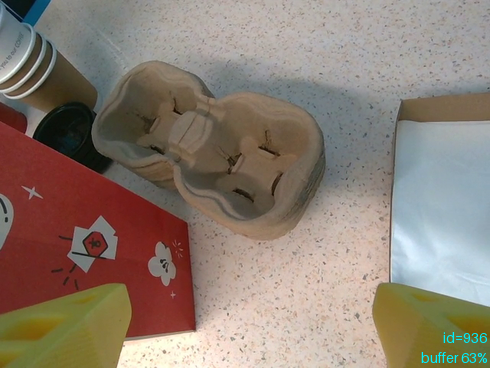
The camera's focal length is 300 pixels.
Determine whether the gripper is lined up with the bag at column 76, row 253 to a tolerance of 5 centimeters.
No.
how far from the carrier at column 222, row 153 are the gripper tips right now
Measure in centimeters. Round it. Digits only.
18
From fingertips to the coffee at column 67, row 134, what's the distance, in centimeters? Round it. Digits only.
38
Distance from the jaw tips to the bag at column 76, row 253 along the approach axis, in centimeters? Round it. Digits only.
7
